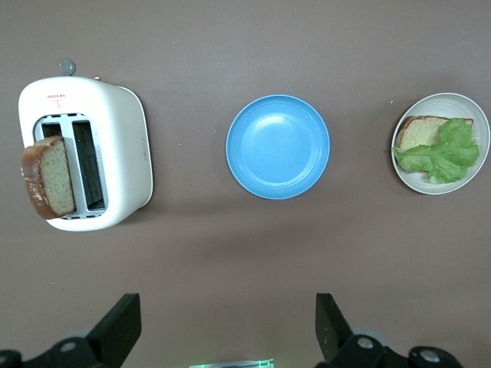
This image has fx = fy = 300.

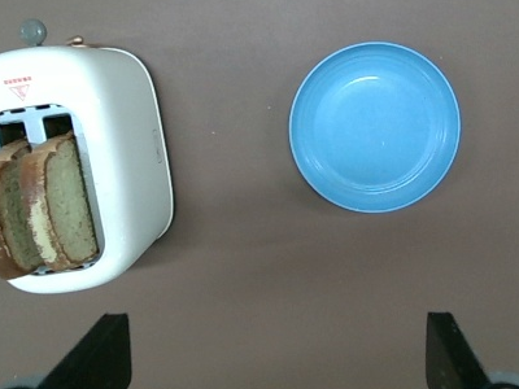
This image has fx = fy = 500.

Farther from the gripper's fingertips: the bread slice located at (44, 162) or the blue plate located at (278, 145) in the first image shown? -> The blue plate.
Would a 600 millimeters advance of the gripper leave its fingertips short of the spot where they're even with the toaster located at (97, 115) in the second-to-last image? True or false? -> False.
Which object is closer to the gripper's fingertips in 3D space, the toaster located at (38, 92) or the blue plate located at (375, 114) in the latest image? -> The toaster.
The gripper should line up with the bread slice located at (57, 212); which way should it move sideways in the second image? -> Left.
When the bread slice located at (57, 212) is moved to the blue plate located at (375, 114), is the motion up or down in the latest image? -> Up.
